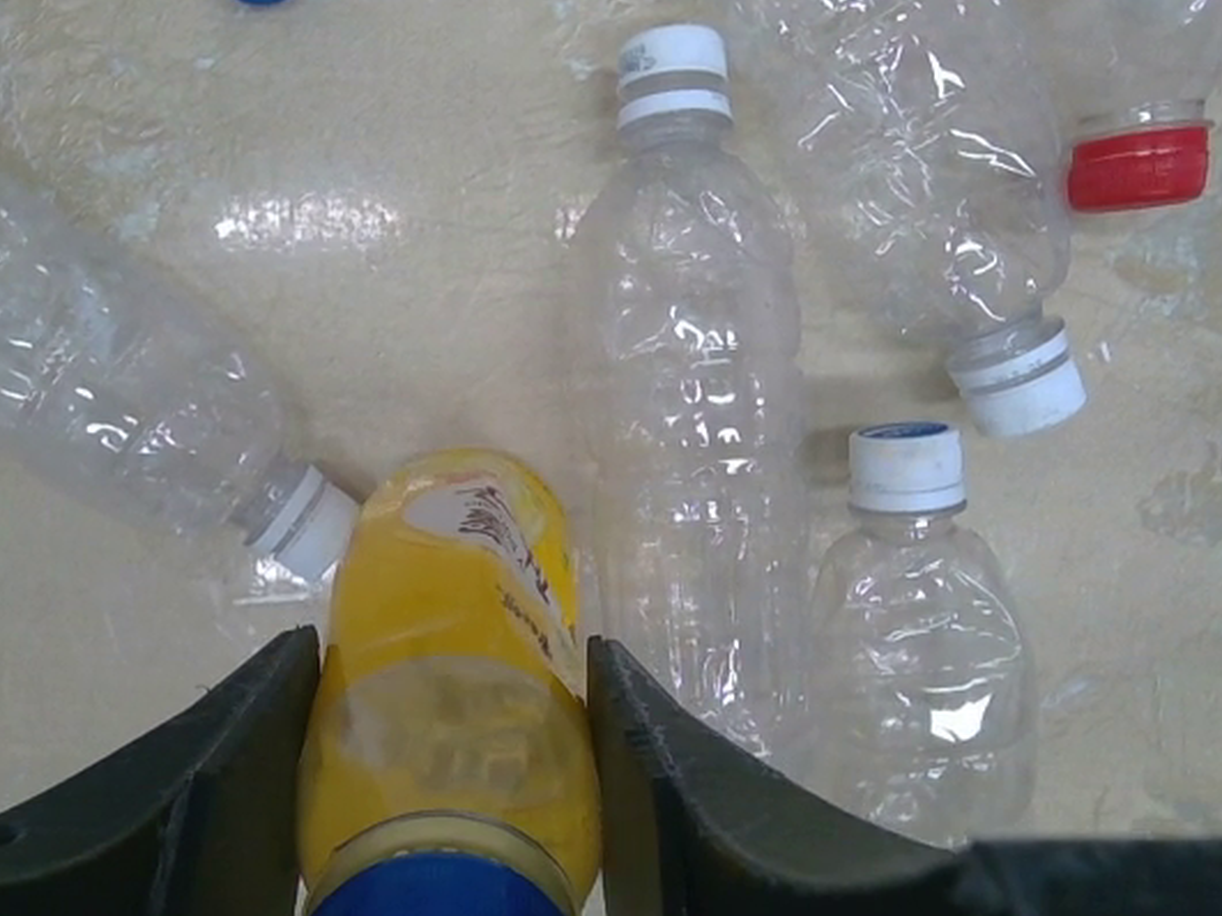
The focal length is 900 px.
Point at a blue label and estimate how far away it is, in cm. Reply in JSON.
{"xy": [905, 431], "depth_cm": 25.8}
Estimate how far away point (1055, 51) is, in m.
0.24
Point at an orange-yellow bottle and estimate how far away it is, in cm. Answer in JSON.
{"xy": [449, 799], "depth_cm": 10.4}
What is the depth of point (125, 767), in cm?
8.8
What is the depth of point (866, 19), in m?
0.22
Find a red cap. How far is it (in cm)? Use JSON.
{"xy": [1140, 169], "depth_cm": 23.7}
